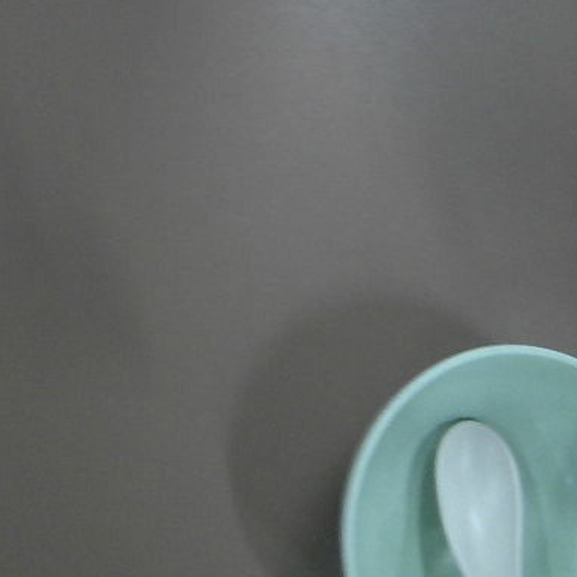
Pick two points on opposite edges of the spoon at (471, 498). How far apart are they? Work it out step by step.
Actual size ≈ 3.6 cm
Edges: (438, 498), (521, 498)
Size in pixels = 521 − 438 = 83 px
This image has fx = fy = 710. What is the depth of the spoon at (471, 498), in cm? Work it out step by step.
Depth = focal length × actual size / size in pixels = 710 × 3.6 / 83 = 30.8 cm
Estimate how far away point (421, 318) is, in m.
0.313
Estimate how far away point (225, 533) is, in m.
0.280
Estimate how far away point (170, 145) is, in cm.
30.9
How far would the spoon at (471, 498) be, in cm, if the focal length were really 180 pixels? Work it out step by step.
Depth = focal length × actual size / size in pixels = 180 × 3.6 / 83 = 7.8 cm
